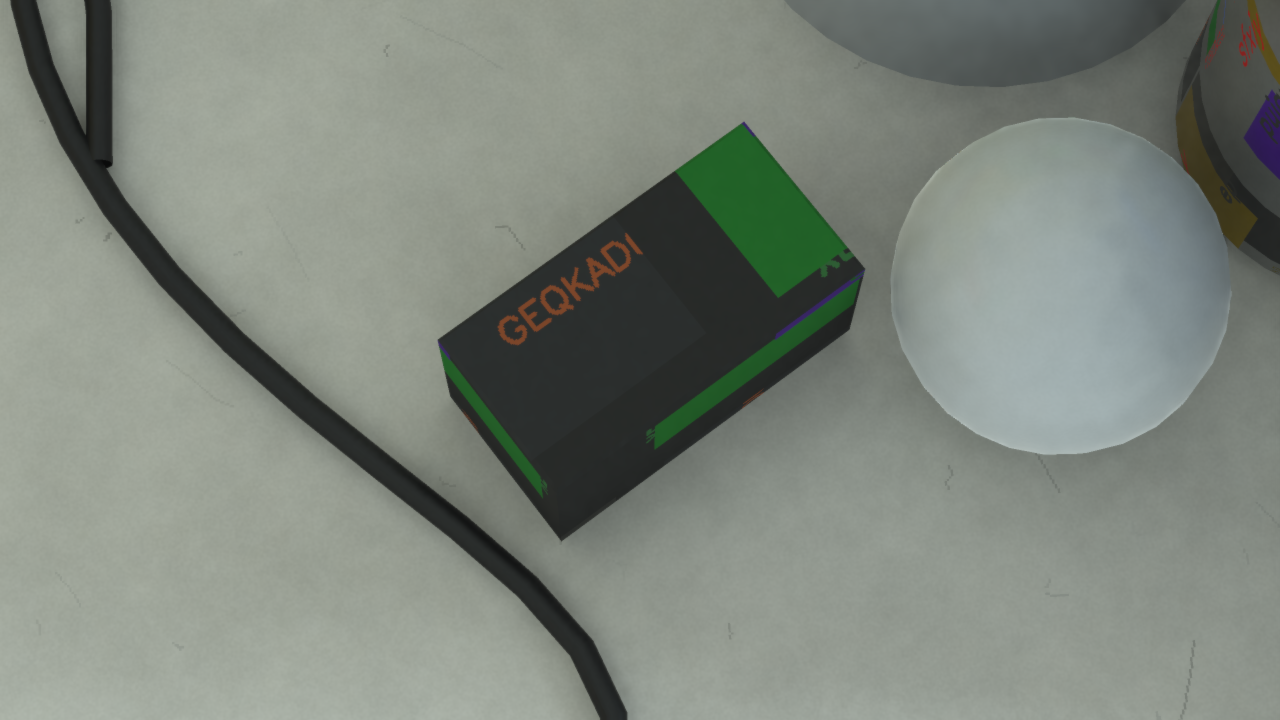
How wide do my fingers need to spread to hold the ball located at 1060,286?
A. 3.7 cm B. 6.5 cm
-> B.
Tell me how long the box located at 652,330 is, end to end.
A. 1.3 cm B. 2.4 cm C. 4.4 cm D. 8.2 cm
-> D.
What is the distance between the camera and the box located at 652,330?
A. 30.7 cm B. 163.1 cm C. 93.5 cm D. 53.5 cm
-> D.
